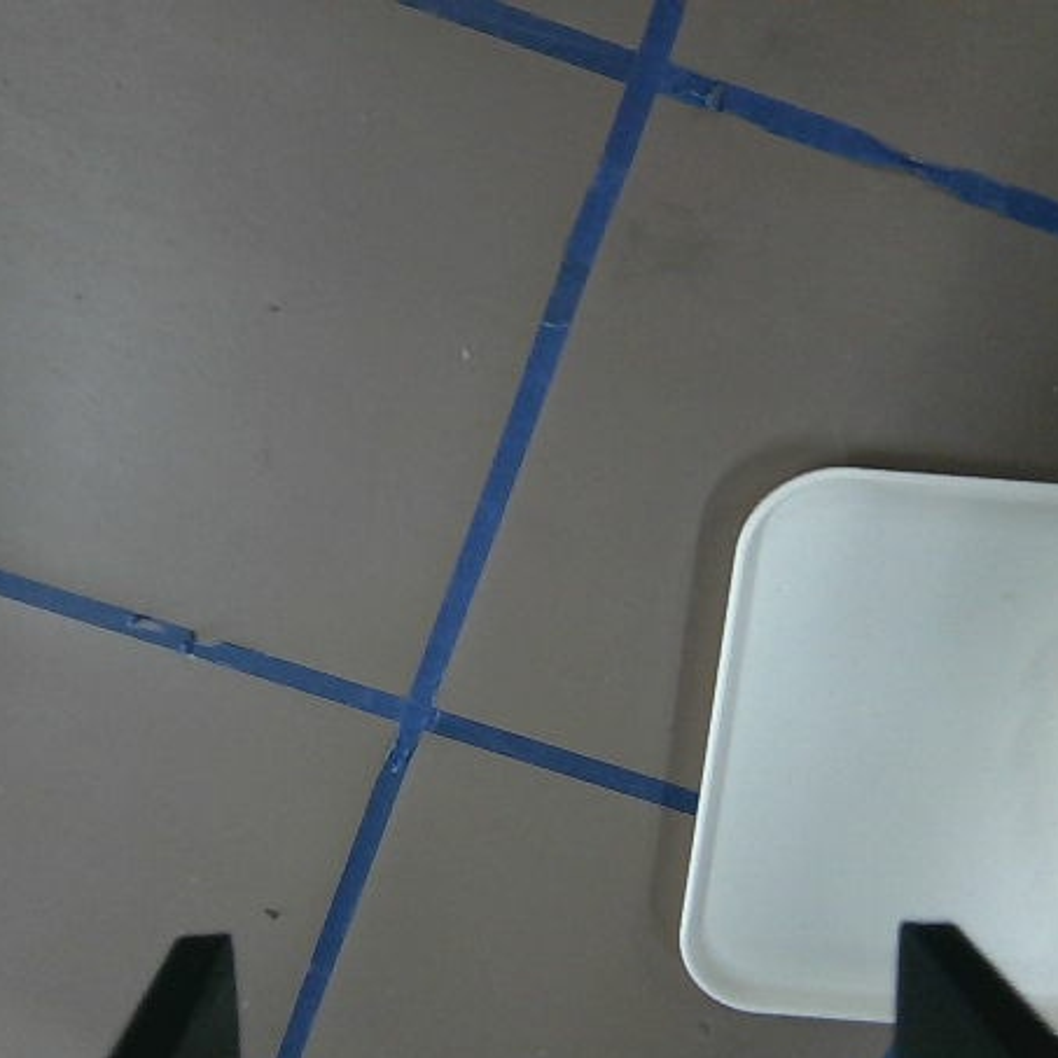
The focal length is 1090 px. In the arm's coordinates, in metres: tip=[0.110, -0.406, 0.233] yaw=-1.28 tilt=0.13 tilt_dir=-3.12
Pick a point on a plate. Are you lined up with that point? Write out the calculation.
Plate: pixel (933, 746)
Where the gripper would land: (534, 564)
Gap right in the picture ≈ 0.148 m
Gap up in the picture ≈ -0.073 m
Picture right, in the arm's axes = (cos(yaw), sin(yaw)) = (cos(-1.28), sin(-1.28)) = (0.287, -0.958)
Picture up, in the arm's axes = (-sin(yaw), cos(yaw)) = (0.958, 0.287)
Move = gap right × picture right + gap up × picture up = 0.148 × (0.287, -0.958) + (-0.073) × (0.958, 0.287) = (-0.027, -0.163) m
Target = tip + move = (0.110, -0.406) + (-0.027, -0.163) = (0.083, -0.569) m
Length of the move = √((-0.027)² + (-0.163)²) = 0.165 m
Lined up (within 0.02 m)? 0.165 ≥ 0.02, so no
